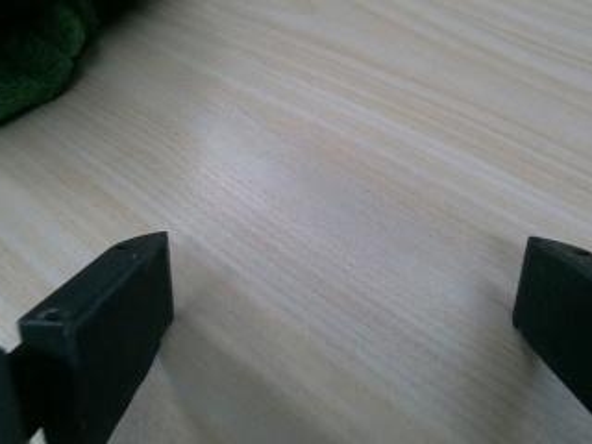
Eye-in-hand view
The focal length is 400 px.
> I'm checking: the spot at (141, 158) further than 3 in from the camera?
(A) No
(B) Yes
B
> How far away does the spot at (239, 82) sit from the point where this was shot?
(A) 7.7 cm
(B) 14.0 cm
B
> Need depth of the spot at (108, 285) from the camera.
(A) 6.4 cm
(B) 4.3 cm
A
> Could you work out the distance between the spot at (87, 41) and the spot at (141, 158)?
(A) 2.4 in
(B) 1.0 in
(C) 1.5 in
A
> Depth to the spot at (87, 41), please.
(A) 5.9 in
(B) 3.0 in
A
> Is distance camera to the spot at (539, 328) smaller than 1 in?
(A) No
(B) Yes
A
